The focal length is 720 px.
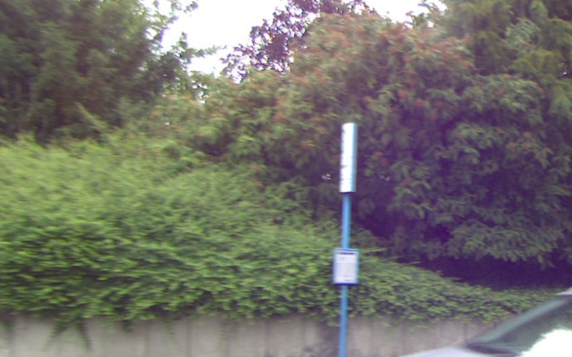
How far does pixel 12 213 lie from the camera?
30.6 ft

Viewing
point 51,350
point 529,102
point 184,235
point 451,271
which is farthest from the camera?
point 451,271

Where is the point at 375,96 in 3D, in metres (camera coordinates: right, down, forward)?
(1.47, -1.29, 11.95)

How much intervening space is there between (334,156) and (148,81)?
550 centimetres

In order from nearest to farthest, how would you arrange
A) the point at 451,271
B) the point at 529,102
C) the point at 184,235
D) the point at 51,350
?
1. the point at 51,350
2. the point at 184,235
3. the point at 529,102
4. the point at 451,271

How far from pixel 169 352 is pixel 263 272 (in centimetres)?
153

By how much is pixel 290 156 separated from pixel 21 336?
14.0 feet

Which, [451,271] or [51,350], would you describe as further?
[451,271]

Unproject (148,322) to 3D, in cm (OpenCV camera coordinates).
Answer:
(-169, 175, 957)

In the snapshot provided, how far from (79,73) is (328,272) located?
5.89 m

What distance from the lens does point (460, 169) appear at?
10.5 metres

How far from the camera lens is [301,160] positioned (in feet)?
37.7

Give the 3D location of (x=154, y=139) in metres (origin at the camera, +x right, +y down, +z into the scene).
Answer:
(-1.84, -0.51, 11.38)

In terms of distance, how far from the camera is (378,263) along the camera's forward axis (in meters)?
10.5

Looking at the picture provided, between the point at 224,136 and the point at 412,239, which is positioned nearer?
the point at 412,239

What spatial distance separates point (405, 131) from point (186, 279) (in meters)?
3.62

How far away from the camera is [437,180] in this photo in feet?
35.1

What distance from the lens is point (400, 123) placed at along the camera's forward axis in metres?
10.6

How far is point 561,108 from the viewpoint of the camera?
9.89 m

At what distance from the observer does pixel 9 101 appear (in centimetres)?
1399

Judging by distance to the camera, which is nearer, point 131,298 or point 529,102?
point 131,298

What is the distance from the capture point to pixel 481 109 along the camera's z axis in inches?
413

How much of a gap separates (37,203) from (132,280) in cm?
137
